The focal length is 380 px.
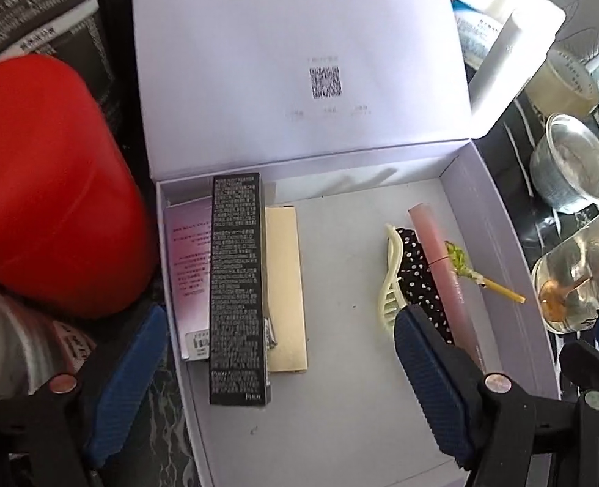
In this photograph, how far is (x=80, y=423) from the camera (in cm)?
6.4

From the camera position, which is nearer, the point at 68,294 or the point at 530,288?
the point at 68,294

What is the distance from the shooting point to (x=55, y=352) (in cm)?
14.4

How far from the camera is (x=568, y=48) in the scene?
0.417m

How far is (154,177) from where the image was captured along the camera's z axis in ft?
0.670

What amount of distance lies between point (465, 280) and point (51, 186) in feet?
0.893

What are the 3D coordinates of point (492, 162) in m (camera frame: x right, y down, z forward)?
(0.185, -0.073, 0.318)

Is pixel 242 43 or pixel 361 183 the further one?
pixel 361 183

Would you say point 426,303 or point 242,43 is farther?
point 426,303

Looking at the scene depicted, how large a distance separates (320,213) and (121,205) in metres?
0.145

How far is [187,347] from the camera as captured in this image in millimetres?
183

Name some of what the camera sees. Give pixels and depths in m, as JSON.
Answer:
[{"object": "red canister", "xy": [27, 185], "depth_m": 0.107}, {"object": "long black carton", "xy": [236, 283], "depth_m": 0.174}, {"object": "gold box", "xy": [287, 283], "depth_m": 0.215}, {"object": "pink carton", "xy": [186, 259], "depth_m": 0.198}, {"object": "open lilac box", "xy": [492, 234], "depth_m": 0.247}, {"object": "pink tube", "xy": [440, 265], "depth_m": 0.236}]

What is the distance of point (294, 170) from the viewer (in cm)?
23.1

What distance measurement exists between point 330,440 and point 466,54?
397mm

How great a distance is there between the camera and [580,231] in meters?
0.221

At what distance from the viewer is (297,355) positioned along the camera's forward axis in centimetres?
20.2

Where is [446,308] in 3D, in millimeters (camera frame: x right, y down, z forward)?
(97, 44, 234)

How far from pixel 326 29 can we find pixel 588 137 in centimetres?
29.5
